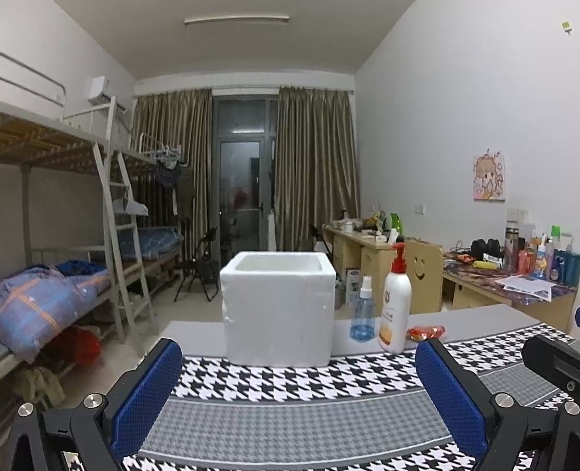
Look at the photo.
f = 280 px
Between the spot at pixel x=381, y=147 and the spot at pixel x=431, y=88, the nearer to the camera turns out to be the spot at pixel x=431, y=88.
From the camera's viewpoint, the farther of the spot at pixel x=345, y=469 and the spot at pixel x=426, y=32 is the spot at pixel x=426, y=32.
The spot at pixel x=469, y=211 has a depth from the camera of 1.7 m.
